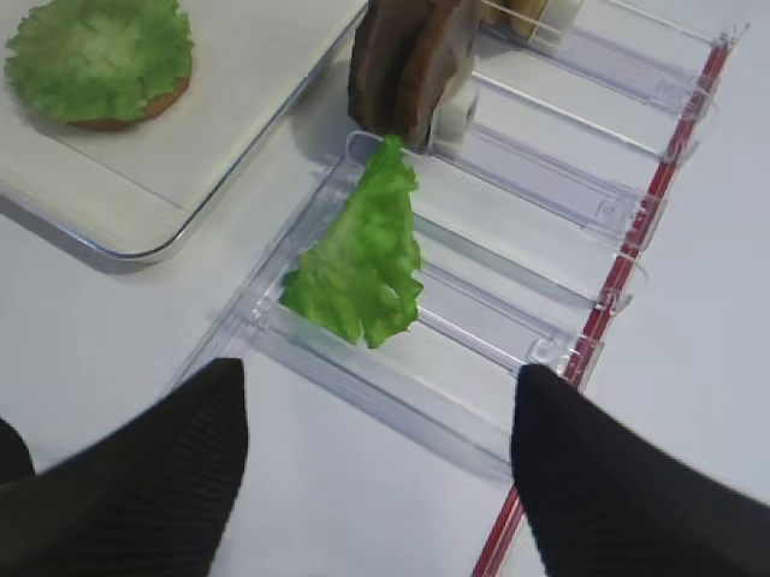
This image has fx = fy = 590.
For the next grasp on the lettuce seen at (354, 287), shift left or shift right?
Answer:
Left.
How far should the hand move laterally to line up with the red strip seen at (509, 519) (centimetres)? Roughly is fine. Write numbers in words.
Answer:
Six centimetres to the right.
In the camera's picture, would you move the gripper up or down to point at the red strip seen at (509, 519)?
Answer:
Down.
